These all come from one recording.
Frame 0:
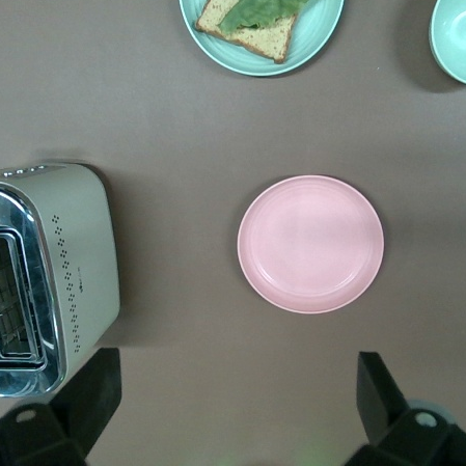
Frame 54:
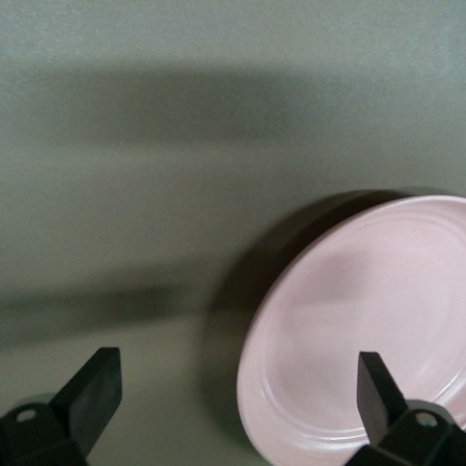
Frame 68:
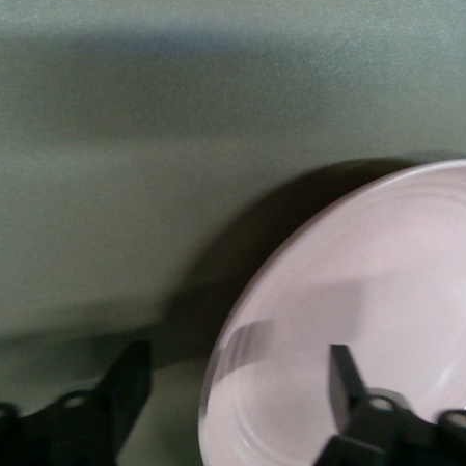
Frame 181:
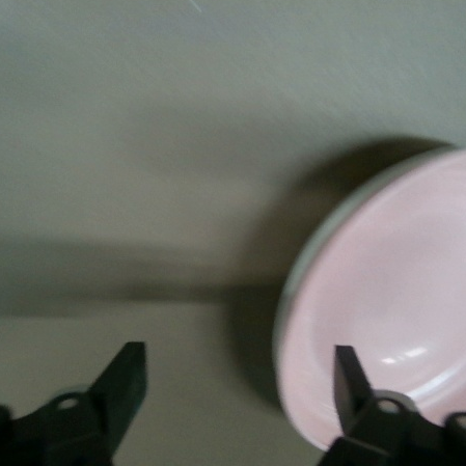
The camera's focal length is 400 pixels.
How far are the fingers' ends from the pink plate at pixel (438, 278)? 5.1 inches
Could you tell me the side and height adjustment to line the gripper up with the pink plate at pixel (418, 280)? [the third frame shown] Right: 3.3 inches, up: 1.2 inches
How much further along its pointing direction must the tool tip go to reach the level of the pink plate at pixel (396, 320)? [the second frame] 3.7 inches
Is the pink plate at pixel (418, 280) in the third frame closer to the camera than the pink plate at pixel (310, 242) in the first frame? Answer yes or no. Yes
